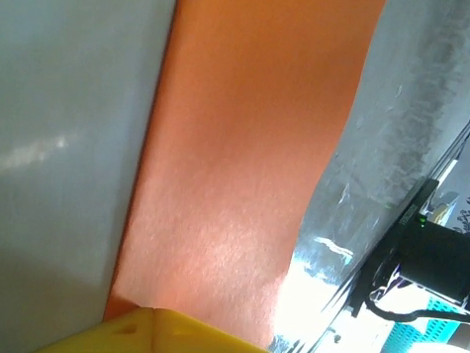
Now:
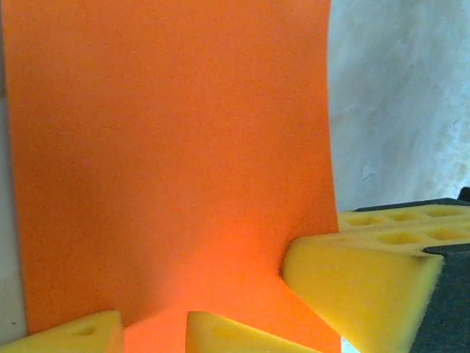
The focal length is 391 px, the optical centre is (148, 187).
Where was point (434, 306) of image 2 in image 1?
out of view
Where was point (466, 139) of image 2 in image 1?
out of view
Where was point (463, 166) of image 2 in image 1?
out of view
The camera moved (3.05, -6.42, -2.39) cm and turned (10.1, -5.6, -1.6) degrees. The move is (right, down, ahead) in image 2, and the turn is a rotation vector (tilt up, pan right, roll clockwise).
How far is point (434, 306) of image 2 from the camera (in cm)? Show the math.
In image 1: out of view, so can't triangulate
Depth ≈ 9.4 cm
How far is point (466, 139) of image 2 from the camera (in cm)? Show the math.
In image 1: out of view, so can't triangulate
Depth ≈ 25.9 cm
